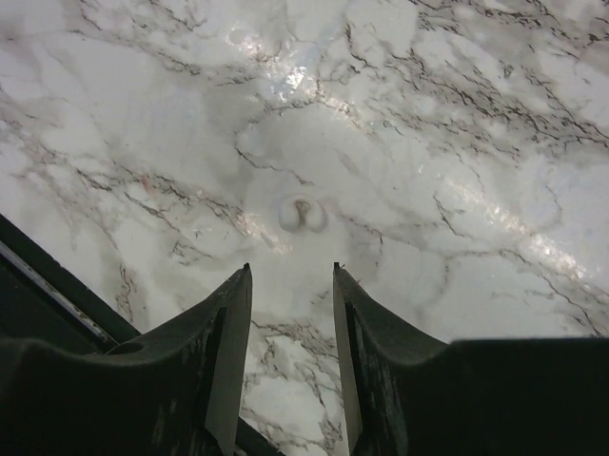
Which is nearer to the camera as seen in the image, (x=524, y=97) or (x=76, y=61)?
(x=524, y=97)

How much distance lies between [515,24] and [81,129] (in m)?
0.279

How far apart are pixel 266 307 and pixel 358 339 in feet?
0.555

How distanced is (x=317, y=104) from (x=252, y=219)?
3.22 inches

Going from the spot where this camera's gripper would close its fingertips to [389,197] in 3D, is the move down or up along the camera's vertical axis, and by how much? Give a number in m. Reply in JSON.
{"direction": "up", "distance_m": 0.039}

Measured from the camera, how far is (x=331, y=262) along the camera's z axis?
0.768 feet

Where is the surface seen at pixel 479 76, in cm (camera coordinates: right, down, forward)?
(9.6, -8.6, 20.7)

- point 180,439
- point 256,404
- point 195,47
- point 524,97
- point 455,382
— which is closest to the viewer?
point 455,382

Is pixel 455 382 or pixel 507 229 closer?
pixel 455 382

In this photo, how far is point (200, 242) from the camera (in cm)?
25.0

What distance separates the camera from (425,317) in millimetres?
227

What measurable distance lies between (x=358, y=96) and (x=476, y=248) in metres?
0.113

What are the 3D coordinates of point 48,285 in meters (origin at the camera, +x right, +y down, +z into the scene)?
(-0.195, 0.042, 0.278)

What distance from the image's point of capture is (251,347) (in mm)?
251

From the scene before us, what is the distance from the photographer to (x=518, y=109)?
205mm

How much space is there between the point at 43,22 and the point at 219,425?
295mm

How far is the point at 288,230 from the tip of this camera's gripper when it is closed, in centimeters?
9.0

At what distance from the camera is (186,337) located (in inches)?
3.26

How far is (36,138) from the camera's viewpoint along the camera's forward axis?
264 millimetres

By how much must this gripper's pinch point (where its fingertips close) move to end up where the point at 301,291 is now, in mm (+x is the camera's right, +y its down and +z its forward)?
(2, 20, 91)

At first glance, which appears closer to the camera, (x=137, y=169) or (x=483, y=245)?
(x=483, y=245)

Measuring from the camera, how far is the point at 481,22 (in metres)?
0.203

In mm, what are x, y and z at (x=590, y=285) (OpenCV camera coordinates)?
(160, 31, 208)

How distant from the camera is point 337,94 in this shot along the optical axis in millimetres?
222

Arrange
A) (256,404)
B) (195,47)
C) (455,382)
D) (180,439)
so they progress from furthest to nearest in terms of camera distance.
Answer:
(256,404) > (195,47) > (180,439) > (455,382)

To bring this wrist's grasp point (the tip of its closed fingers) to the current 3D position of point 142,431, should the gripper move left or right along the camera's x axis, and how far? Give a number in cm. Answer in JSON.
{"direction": "left", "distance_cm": 2.0}

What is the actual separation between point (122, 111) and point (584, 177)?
0.935 feet
